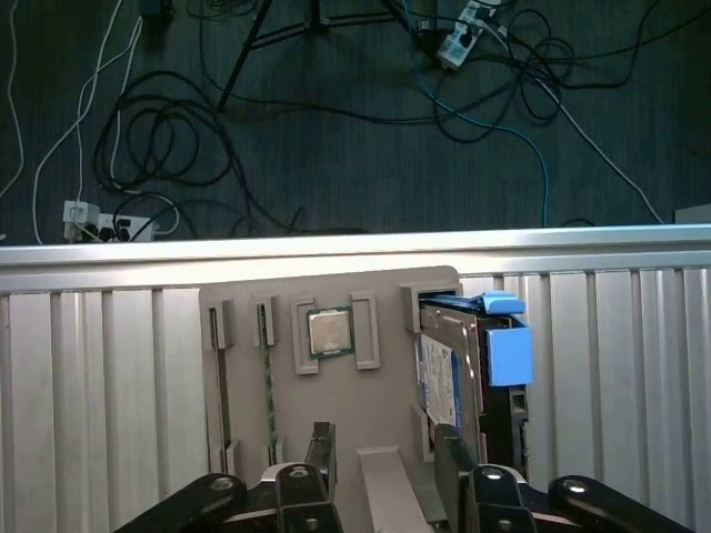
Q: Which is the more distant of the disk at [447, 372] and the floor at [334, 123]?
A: the floor
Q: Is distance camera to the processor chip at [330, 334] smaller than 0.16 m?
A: nope
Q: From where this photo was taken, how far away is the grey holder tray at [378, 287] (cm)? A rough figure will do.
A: around 35 cm
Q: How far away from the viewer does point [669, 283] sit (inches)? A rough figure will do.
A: around 15 in
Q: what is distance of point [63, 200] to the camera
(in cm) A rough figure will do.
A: around 117 cm
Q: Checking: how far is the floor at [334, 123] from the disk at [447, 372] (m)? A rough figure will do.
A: around 1.05 m
